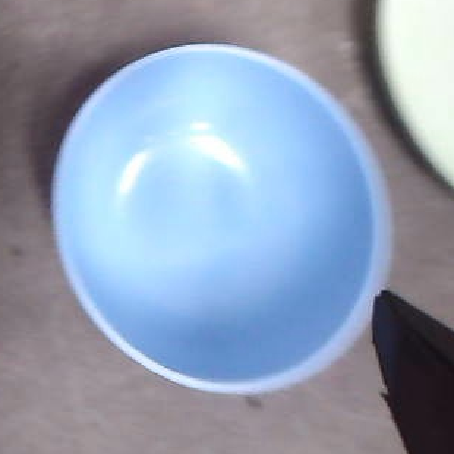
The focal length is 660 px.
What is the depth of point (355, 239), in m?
0.286
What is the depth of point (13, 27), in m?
0.315
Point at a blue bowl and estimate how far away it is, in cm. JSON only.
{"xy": [220, 204], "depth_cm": 31.2}
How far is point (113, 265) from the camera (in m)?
0.285
